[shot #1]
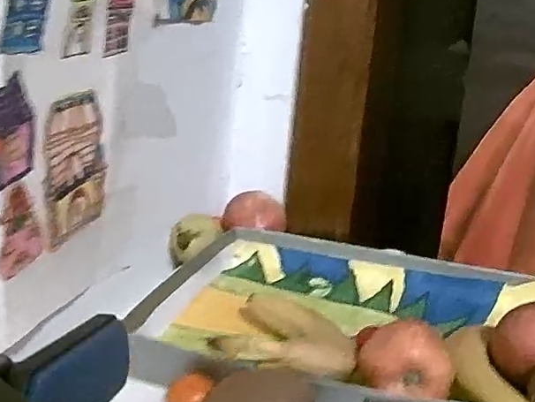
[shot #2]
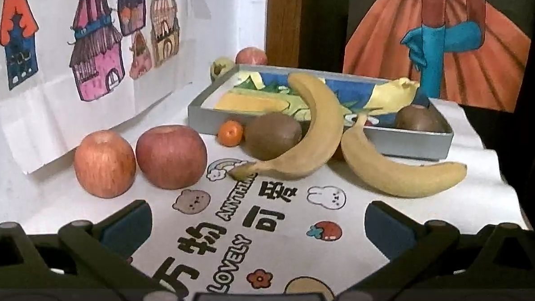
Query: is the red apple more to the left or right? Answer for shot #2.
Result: left
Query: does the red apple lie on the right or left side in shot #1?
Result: right
